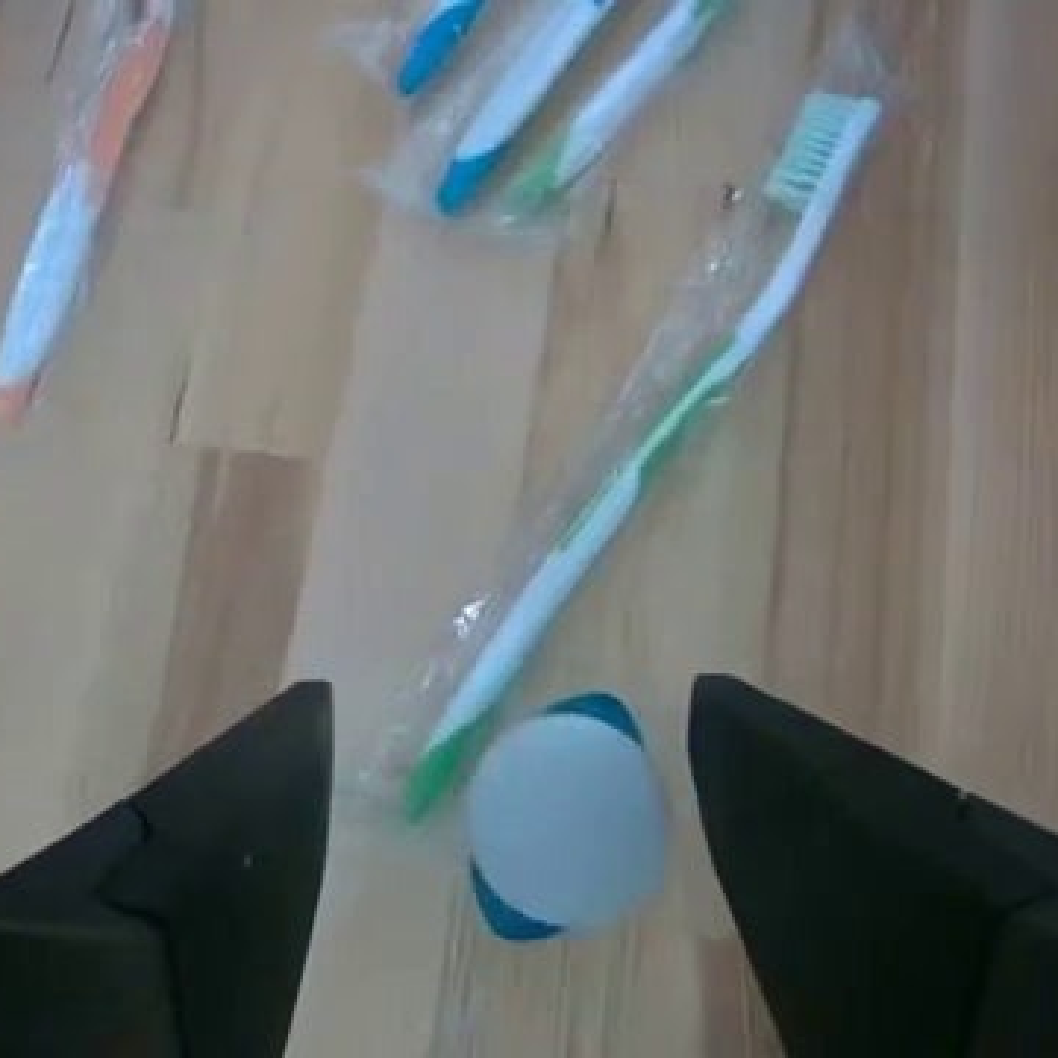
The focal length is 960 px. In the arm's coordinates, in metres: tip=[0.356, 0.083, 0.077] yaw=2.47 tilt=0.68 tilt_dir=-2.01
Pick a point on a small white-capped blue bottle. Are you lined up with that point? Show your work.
Small white-capped blue bottle: at (562, 824)
Going straight down, the gripper lands at: (525, 707)
Gap right in the picture: about 0.004 m
Gap up in the picture: about -0.013 m
Picture right, in the arm's axes = (cos(yaw), sin(yaw)) = (cos(2.47), sin(2.47)) = (-0.783, 0.622)
Picture up, in the arm's axes = (-sin(yaw), cos(yaw)) = (-0.622, -0.783)
Move = gap right * picture right + gap up * picture up = 0.004 * (-0.783, 0.622) + (-0.013) * (-0.622, -0.783) = (0.005, 0.013) m
New position = tip + move = (0.356, 0.083) + (0.005, 0.013) = (0.361, 0.096) m
Distance to move = sqrt(0.005^2 + 0.013^2) = 0.014 m
Lined up (within 0.02 m)? 0.014 < 0.02, so yes
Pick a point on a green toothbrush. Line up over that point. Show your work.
Green toothbrush: at (656, 448)
Going straight down, the gripper lands at: (525, 707)
Gap right in the picture: about 0.022 m
Gap up in the picture: about 0.064 m
Picture right, in the arm's axes = (cos(yaw), sin(yaw)) = (cos(2.47), sin(2.47)) = (-0.783, 0.622)
Picture up, in the arm's axes = (-sin(yaw), cos(yaw)) = (-0.622, -0.783)
Move = gap right * picture right + gap up * picture up = 0.022 * (-0.783, 0.622) + 0.064 * (-0.622, -0.783) = (-0.057, -0.036) m
New position = tip + move = (0.356, 0.083) + (-0.057, -0.036) = (0.299, 0.047) m
Distance to move = sqrt((-0.057)^2 + (-0.036)^2) = 0.067 m
Lined up to begin with (within 0.02 m)? 0.067 >= 0.02, so no
